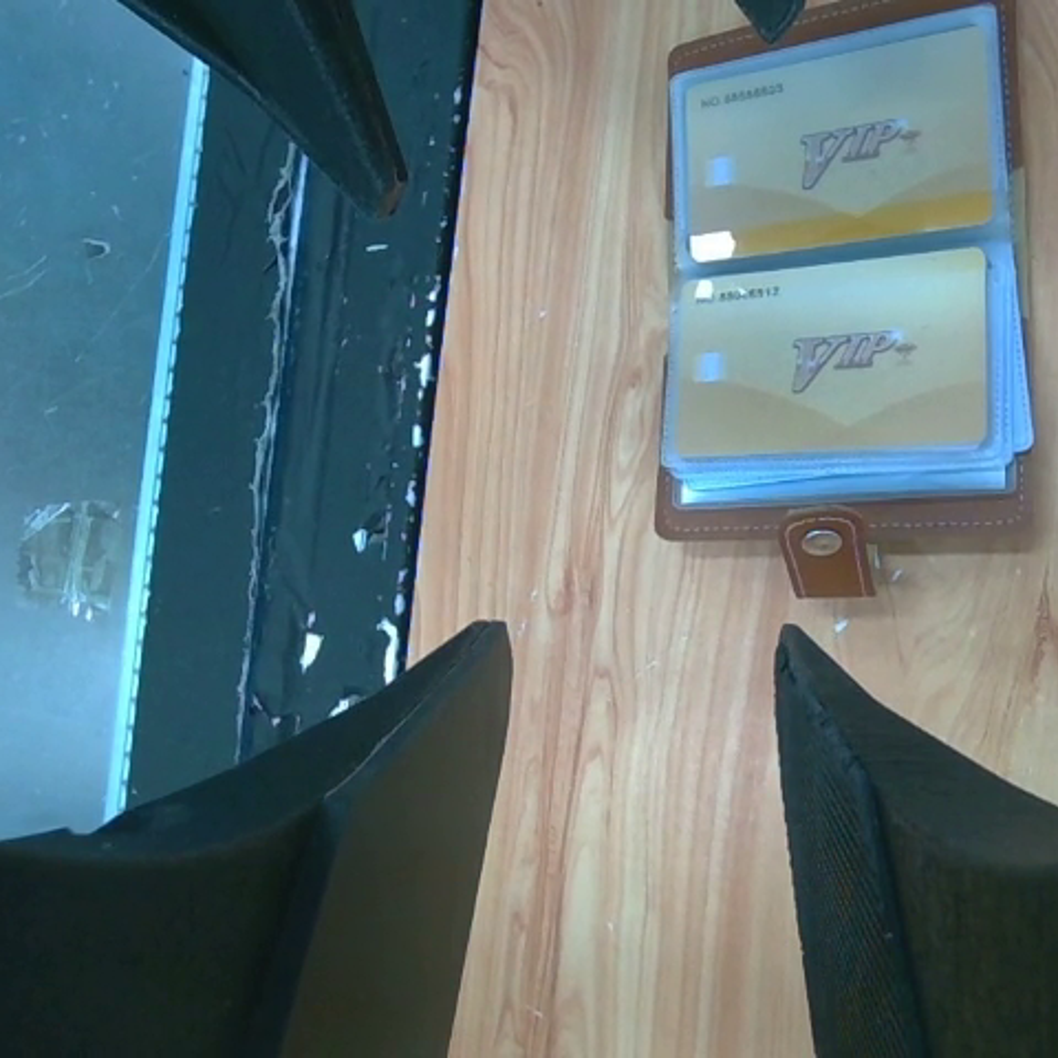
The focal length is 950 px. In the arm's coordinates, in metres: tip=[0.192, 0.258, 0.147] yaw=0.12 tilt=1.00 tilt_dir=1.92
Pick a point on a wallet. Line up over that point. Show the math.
Wallet: at (832, 534)
Where the gripper would land: (802, 632)
Offset right in the image ~ 0.012 m
Offset up in the image ~ 0.026 m
Image right, in the arm's axes = (cos(yaw), sin(yaw)) = (cos(0.12), sin(0.12)) = (0.993, 0.120)
Image up, in the arm's axes = (-sin(yaw), cos(yaw)) = (-0.120, 0.993)
Move = offset right * image right + offset up * image up = 0.012 * (0.993, 0.120) + 0.026 * (-0.120, 0.993) = (0.009, 0.027) m
New position = tip + move = (0.192, 0.258) + (0.009, 0.027) = (0.201, 0.285) m
Distance to move = sqrt(0.009**2 + 0.027**2) = 0.028 m
Lined up before moving (within 0.02 m)? 0.028 >= 0.02, so no
